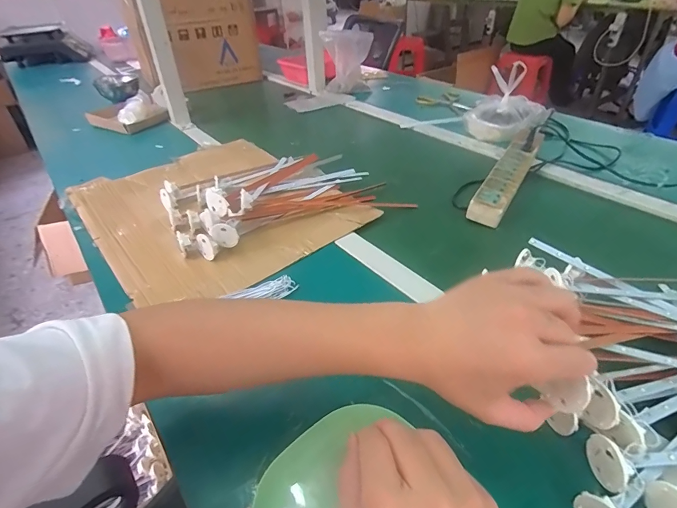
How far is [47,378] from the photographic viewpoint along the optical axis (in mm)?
237

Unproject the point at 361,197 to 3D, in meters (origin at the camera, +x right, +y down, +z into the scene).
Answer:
(0.040, -0.101, 0.687)

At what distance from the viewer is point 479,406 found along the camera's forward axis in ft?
0.865

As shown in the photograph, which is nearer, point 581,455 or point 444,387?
point 444,387

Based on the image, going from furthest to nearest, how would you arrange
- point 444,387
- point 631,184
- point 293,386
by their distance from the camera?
point 631,184
point 293,386
point 444,387

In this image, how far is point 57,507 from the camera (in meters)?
0.445

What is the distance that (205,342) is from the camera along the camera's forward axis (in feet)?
0.948

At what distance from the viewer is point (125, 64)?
1.825m

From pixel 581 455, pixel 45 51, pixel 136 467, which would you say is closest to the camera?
pixel 581 455

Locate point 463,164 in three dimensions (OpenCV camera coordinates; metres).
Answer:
(0.252, -0.180, 0.780)

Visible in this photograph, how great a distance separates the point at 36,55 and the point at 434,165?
2.130m

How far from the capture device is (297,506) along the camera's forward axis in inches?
11.86

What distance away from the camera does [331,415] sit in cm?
32.8

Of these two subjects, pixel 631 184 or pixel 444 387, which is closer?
pixel 444 387

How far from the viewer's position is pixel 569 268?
1.549 ft

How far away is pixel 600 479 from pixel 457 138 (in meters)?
0.750

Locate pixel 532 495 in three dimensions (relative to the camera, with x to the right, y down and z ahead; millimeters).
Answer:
(149, 186, 298)

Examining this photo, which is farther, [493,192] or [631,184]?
[631,184]

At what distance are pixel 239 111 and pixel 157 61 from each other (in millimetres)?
304

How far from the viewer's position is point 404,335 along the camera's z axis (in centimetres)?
27.9

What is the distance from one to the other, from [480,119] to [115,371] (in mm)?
834

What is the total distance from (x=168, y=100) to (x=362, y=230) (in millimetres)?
755

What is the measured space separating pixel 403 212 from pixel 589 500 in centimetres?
44.9
